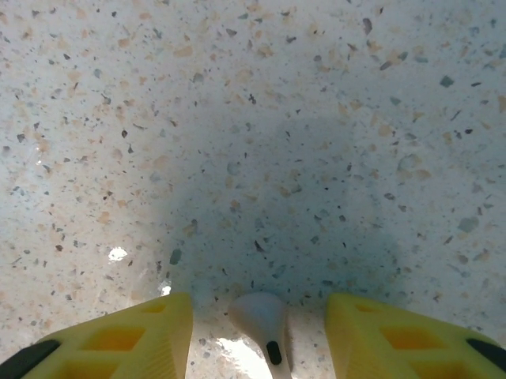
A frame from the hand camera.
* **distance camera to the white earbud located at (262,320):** 8cm
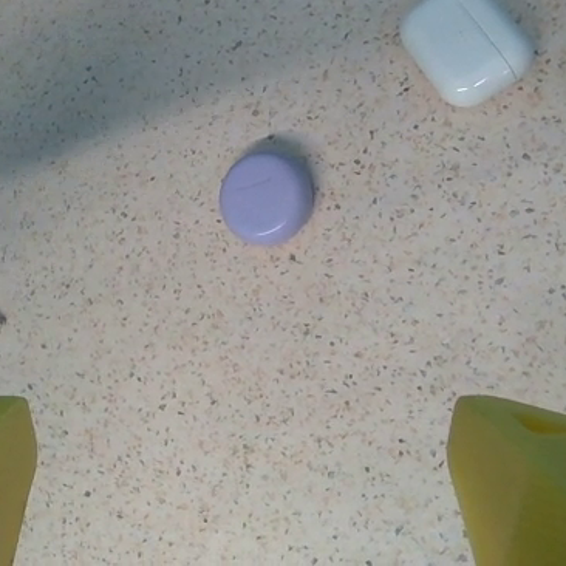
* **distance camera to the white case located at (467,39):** 27cm
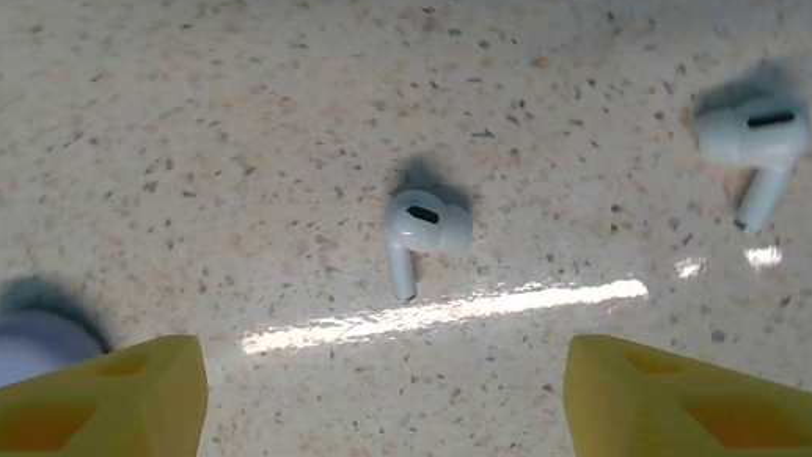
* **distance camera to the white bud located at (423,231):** 15cm
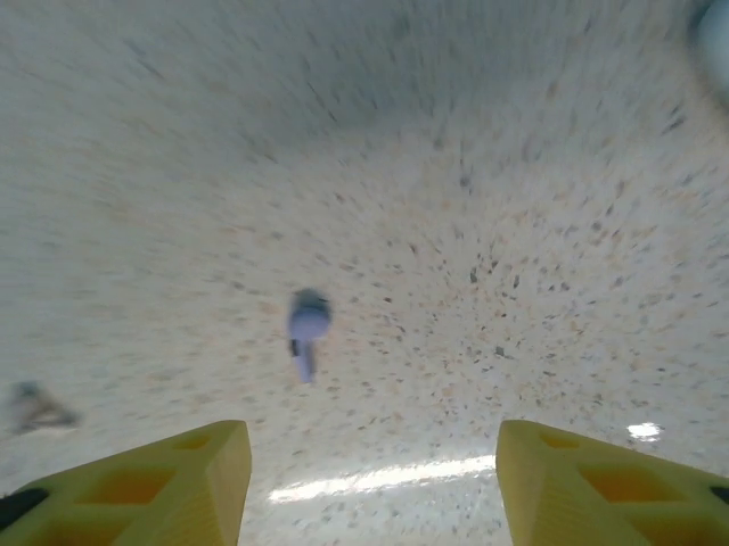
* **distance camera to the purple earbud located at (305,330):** 18cm
